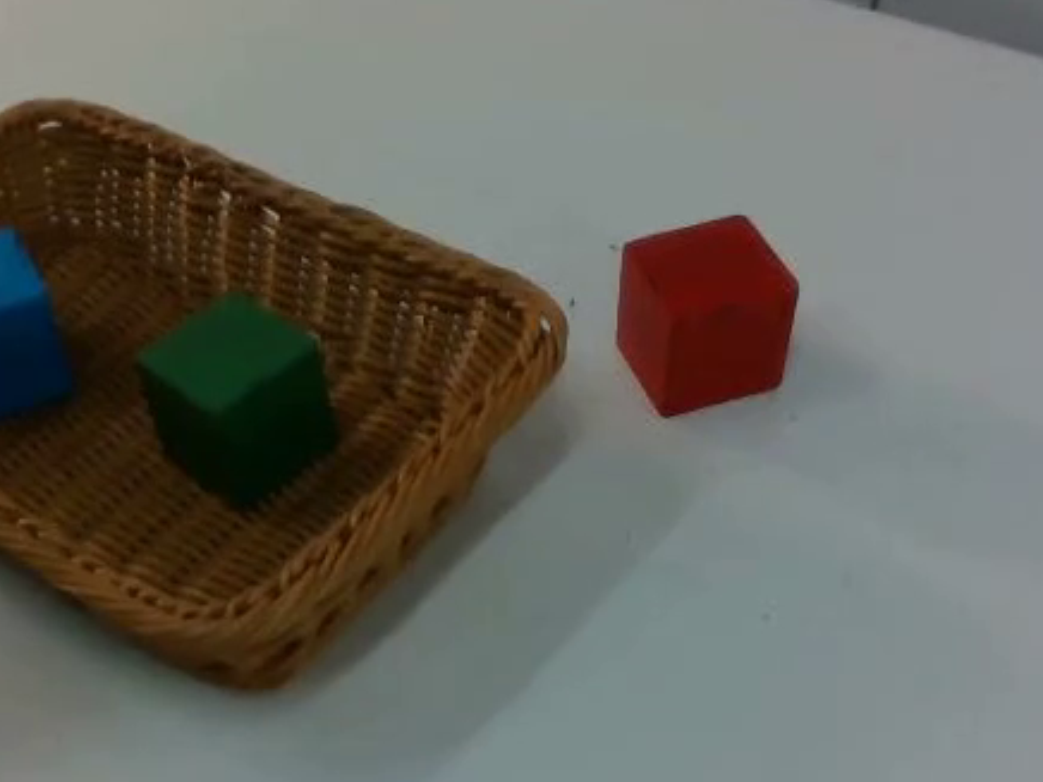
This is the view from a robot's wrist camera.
Prompt: Can I get the width of the red cube?
Options: 7.3 centimetres | 3.4 centimetres | 5.0 centimetres
Response: 7.3 centimetres

Prompt: From this vantage point, how far off is the red cube?
Options: 106.8 centimetres | 52.3 centimetres
Response: 52.3 centimetres

Prompt: Guess how far the basket is from the lens.
Options: 46.1 centimetres | 25.9 centimetres | 81.9 centimetres | 145.7 centimetres
Response: 46.1 centimetres

